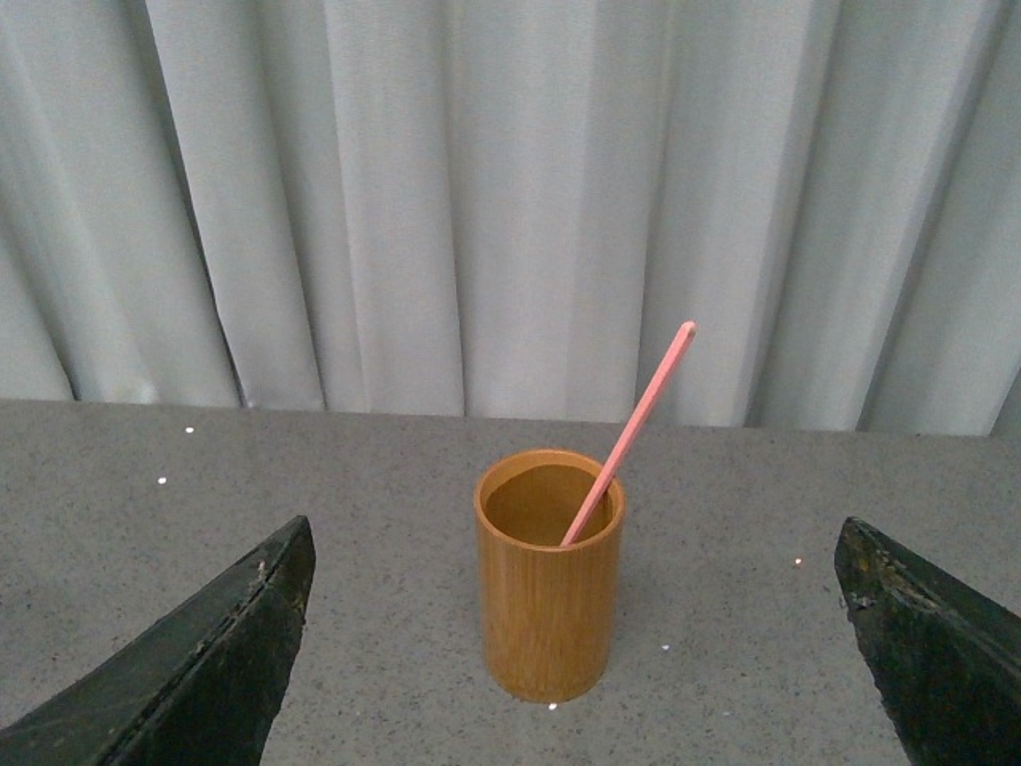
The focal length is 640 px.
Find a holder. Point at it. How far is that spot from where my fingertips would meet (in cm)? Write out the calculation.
Where the fingertips would meet: at (560, 533), depth: about 10.0 cm
Holder: at (549, 578), depth: about 32.2 cm
Ahead = object depth - fingertip depth = 32.2 - 10.0 = 22.2 cm
Right of the fingertips: about 1.2 cm
Down from the fingertips: about 7.2 cm
Distance = sqrt(ahead^2 + right^2 + down^2) = sqrt(22.2^2 + 1.2^2 + 7.2^2) = 23.4 cm
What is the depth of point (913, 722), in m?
0.08
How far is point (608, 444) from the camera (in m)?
0.60
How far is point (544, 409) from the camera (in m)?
0.63
